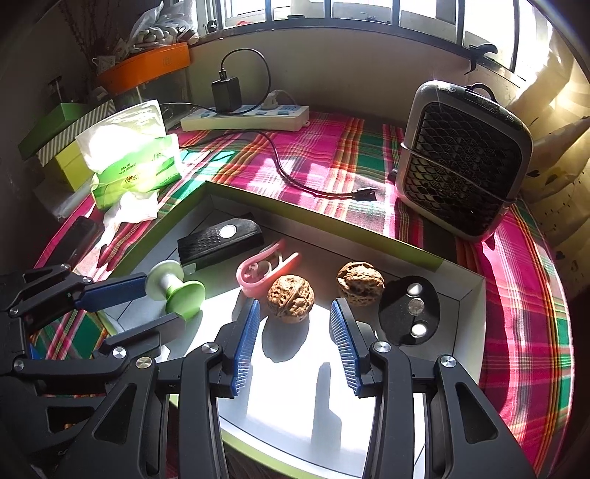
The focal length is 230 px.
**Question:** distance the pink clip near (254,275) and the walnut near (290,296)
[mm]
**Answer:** ~33mm

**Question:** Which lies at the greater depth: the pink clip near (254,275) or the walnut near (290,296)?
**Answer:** the pink clip

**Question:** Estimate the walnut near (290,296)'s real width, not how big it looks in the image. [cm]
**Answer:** ~2.7cm

